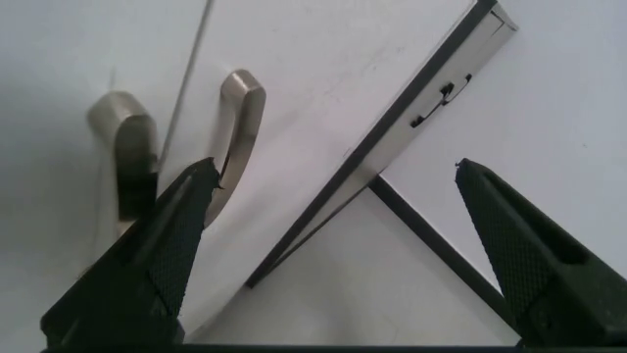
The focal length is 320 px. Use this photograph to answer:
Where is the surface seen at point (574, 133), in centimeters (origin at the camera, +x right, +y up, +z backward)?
(60.0, 10.8, -70.9)

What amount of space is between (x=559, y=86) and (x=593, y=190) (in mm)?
258

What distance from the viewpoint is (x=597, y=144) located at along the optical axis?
0.696 metres

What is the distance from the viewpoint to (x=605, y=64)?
0.633 m

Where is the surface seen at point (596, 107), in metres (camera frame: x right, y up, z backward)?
(0.615, 0.159, -0.671)

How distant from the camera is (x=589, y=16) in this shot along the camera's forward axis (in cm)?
61.5

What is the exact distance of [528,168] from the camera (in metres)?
0.784

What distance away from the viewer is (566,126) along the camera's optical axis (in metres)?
0.713

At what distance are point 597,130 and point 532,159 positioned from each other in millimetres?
133

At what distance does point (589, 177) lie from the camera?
28.60 inches

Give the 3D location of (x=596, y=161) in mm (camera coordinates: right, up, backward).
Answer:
(648, 46, -708)

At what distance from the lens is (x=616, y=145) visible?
675mm

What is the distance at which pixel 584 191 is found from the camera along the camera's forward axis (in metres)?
0.740

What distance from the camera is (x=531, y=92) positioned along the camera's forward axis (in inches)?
28.67

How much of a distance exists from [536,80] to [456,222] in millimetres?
440
